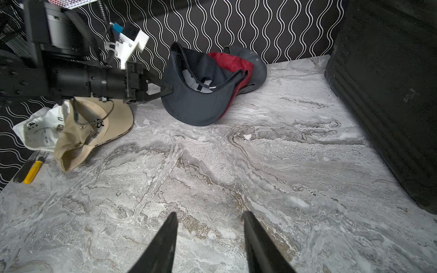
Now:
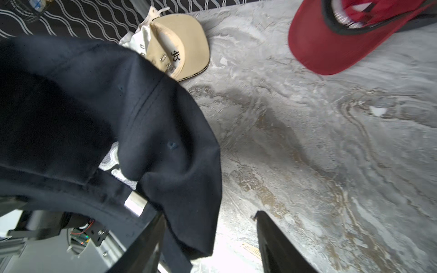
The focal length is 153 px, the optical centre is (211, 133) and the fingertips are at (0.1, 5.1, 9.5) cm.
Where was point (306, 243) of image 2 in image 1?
[227, 251]
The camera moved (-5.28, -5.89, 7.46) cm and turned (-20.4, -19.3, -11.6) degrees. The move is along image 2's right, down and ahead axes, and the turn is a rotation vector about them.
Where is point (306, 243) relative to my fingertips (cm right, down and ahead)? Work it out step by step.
In image 1: (227, 251)
Lens distortion: small
With the camera's turn undone = (227, 251) rotated by (20.4, 19.3, 11.6) degrees = (258, 190)
Parallax in y = 190 - 243 = -53 px
Pixels from centre = 190 - 133 = 57 px
Depth = (focal length × move down - pixels from centre × move ahead) / parallax = (153 × (-5.89) - 57 × 7.46) / (-53) = (-901.17 - 425.22) / (-53) = -1326.39 / (-53) = 25.0 cm
Right of the camera ≈ 15.5 cm
Down from the camera ≈ 16.8 cm
From the fingertips = (right, down, depth) - fingertips = (15.5, 16.8, 25.0) - (0.1, 5.1, 9.5) = (15.4, 11.7, 15.5) cm
If I closed now, would that point be between the fingertips? no
